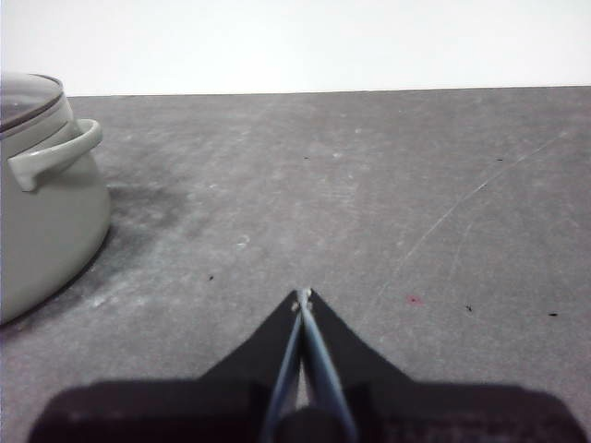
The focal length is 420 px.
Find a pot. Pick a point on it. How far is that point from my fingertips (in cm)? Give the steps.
Where the fingertips would meet: pixel (302, 300), depth ≈ 13.4 cm
Pot: pixel (41, 212), depth ≈ 28.9 cm
Forward = object depth - fingertip depth = 28.9 - 13.4 = 15.5 cm
Right of the fingertips ≈ -18.0 cm
Down from the fingertips ≈ -3.1 cm
Total distance = √(forward² + right² + down²) = √(15.5² + (-18.0)² + (-3.1)²) = 24.0 cm
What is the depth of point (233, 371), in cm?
8.1
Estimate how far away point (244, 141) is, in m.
0.589
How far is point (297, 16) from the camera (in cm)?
70.4
